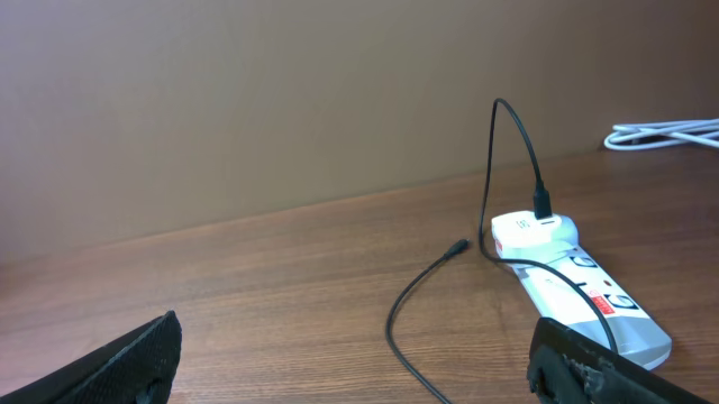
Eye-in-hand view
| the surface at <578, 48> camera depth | 51.9 cm |
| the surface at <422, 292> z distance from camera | 38.1 cm |
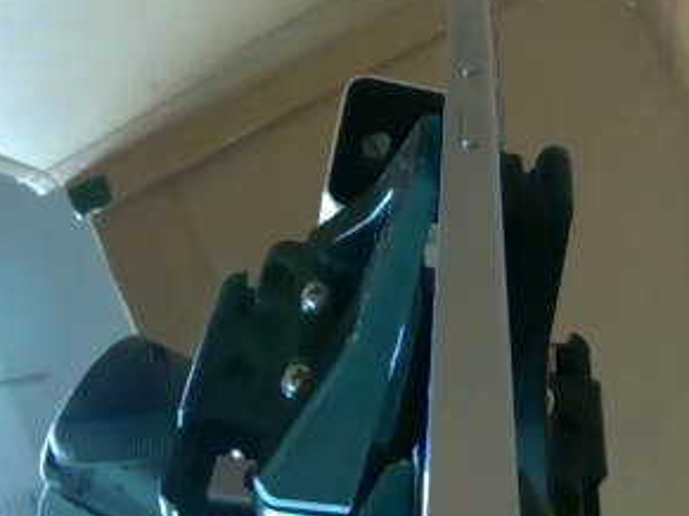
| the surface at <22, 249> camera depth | 302.5 cm |
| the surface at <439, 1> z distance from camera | 90.2 cm |
